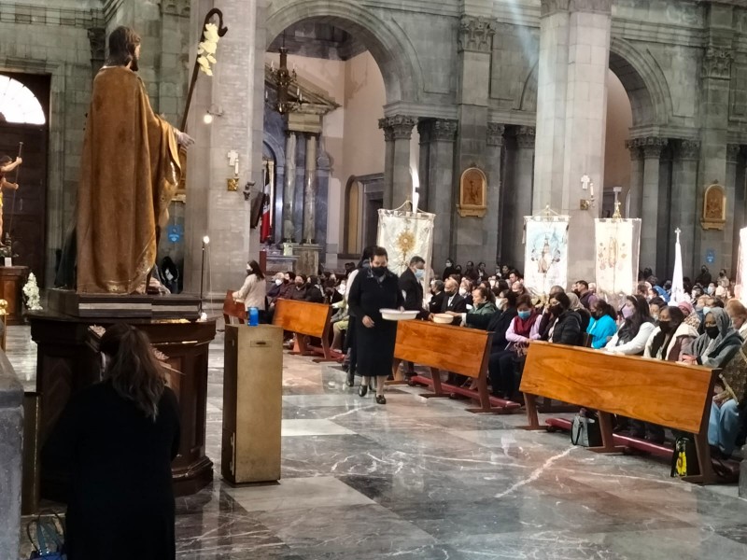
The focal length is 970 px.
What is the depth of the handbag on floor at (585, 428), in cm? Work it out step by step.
Edges: (585, 409), (585, 447)
Real size ≈ 35.3 cm
Size in the image = 447 - 409 = 38 px
Depth = focal length * real size / size in the image = 970 * 35.3 / 38 = 901.1 cm
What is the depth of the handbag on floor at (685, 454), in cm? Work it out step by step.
Edges: (684, 434), (684, 477)
Real size ≈ 34.7 cm
Size in the image = 477 - 434 = 43 px
Depth = focal length * real size / size in the image = 970 * 34.7 / 43 = 782.8 cm
